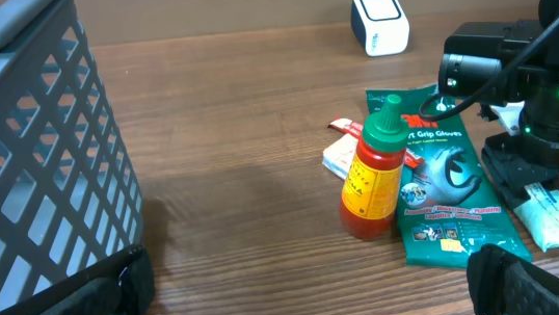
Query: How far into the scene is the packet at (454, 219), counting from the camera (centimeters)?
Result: 38.5 cm
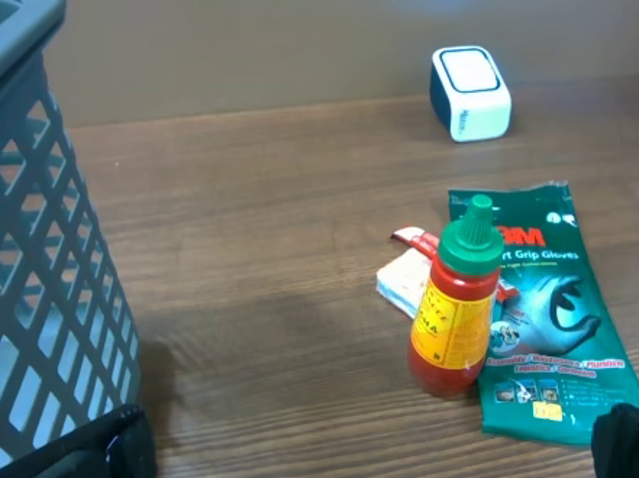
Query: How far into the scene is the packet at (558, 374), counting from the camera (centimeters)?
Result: 38.0 cm
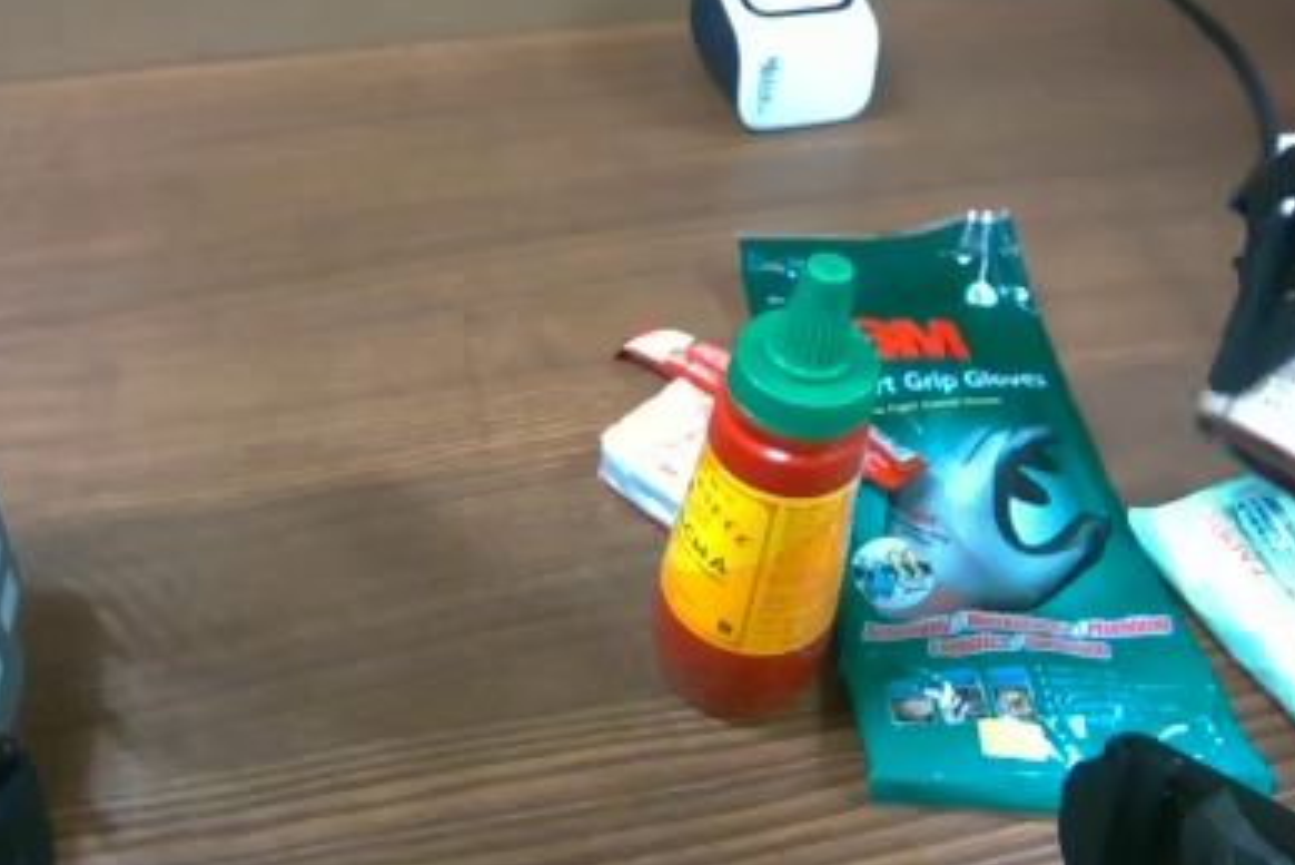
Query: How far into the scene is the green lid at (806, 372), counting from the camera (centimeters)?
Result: 28.7 cm
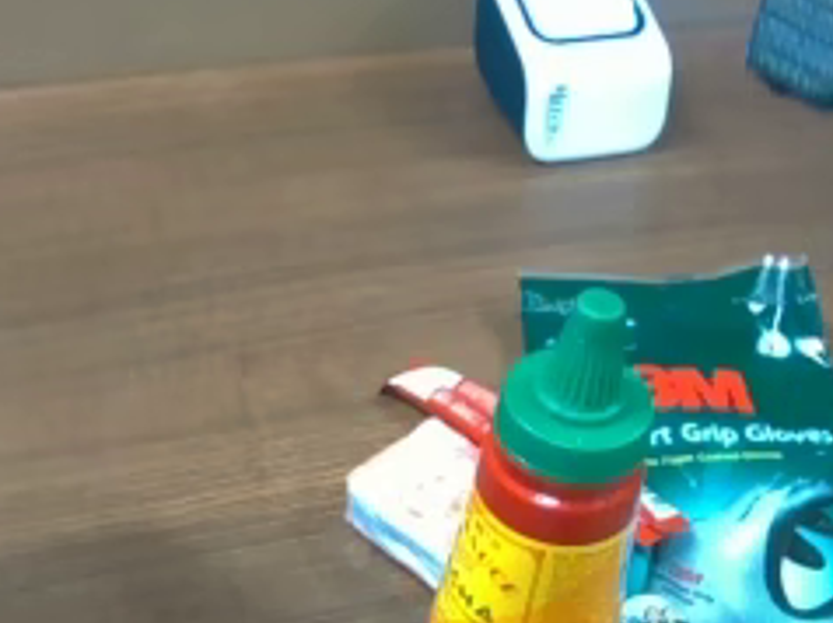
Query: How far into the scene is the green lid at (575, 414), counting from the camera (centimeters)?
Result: 28.8 cm
